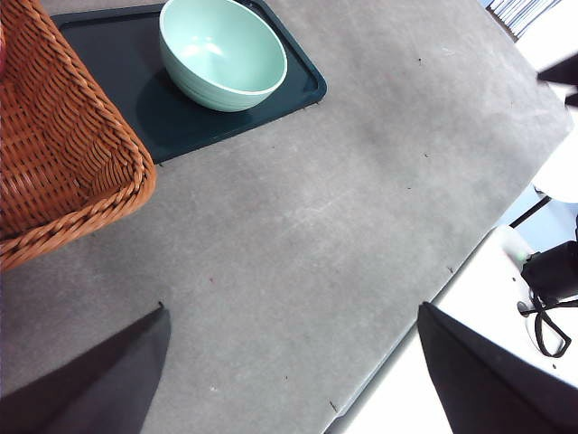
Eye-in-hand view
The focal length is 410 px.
Q: Advance the TCP 30 cm along its approach direction: would it remain short of the wicker basket located at (77, 167)? Answer yes or no.
A: No
Q: What's the lateral misalignment of the wicker basket located at (77, 167) relative to the jaws? Tell me briefly.
A: 16.2 cm to the left, approximately.
